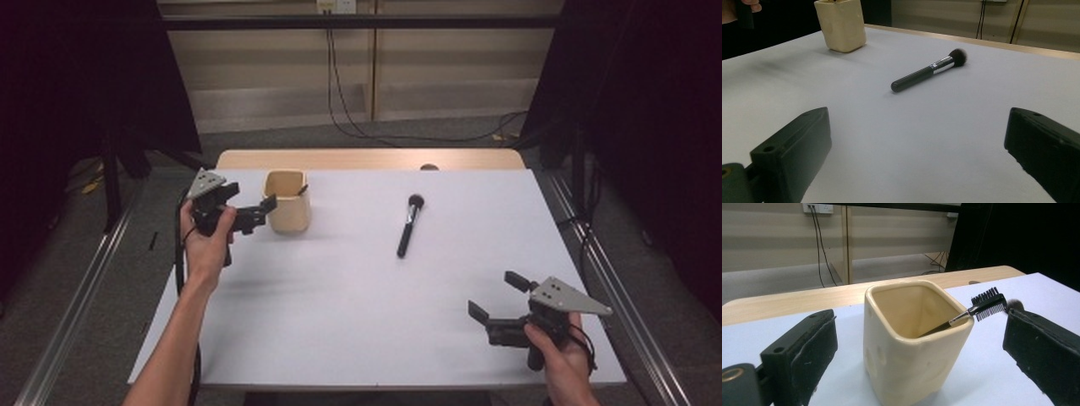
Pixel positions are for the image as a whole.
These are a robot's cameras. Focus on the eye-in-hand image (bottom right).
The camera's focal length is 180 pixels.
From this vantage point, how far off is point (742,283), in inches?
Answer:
51.3 in or so.
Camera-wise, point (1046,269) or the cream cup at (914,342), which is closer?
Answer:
Closer: the cream cup at (914,342)
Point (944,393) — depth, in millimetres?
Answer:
Maybe 215 mm.
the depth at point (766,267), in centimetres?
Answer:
115.6 cm.
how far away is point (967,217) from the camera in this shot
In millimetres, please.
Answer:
It's about 1248 mm away.
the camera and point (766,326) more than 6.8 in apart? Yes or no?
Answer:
yes
